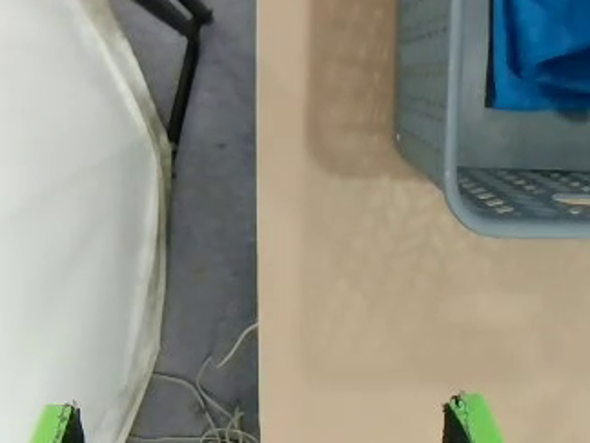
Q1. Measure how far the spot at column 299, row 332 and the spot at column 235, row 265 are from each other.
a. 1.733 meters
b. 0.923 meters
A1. b

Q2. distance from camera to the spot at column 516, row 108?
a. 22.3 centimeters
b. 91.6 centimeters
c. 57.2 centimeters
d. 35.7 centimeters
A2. d

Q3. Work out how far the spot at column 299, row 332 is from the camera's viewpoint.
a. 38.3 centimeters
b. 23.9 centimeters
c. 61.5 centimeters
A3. a

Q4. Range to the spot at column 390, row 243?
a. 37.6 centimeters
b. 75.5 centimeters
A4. a

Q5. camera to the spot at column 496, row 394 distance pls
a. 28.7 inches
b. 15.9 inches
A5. b

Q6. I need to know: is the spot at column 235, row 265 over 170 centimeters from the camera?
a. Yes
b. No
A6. b

